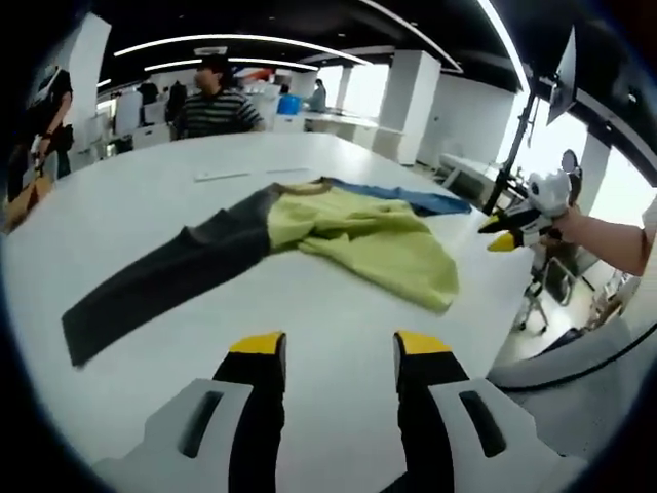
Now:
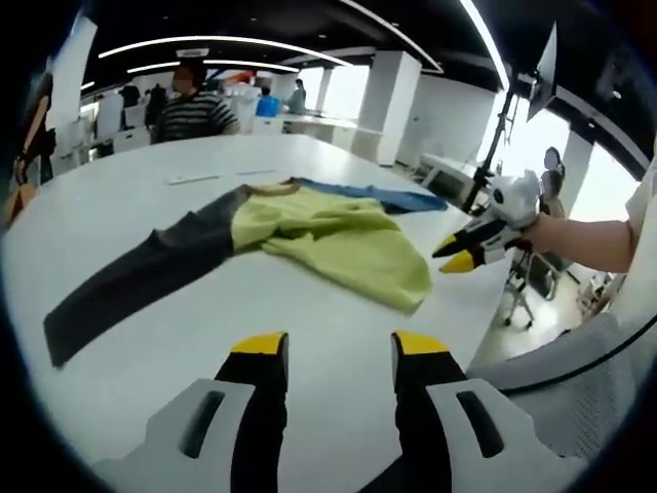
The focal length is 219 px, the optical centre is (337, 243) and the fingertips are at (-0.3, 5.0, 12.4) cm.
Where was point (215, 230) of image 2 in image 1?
[250, 229]
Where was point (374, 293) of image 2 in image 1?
[409, 293]
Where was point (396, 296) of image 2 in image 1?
[429, 296]
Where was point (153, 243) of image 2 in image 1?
[184, 240]
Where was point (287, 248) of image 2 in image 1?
[324, 247]
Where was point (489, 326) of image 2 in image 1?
[511, 326]
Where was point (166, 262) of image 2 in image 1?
[201, 259]
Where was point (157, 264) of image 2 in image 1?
[191, 261]
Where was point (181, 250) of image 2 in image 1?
[215, 247]
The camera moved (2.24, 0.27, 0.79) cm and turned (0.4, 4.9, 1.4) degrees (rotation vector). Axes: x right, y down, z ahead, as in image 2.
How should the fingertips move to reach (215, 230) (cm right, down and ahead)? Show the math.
Same point in image 1: (250, 229)
Lens distortion: too large to triangulate
Depth by eye ≈ 25.1 cm
Right of the camera ≈ -15.9 cm
Down from the camera ≈ -1.6 cm
From the fingertips = (right, down, depth) - fingertips = (-15.9, -1.6, 25.1) - (-0.3, 5.0, 12.4) = (-15.6, -6.6, 12.7) cm
If I closed now, would that point be between the fingertips? no
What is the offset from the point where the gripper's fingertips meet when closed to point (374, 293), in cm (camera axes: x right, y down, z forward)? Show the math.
Same point in image 1: (409, 293)
Lens distortion: too large to triangulate
Depth by eye ≈ 24.7 cm
Right of the camera ≈ 4.3 cm
Down from the camera ≈ 5.8 cm
From the fingertips = (right, down, depth) - fingertips = (4.3, 5.8, 24.7) - (-0.3, 5.0, 12.4) = (4.6, 0.8, 12.3) cm
If I closed now, would that point be between the fingertips? no
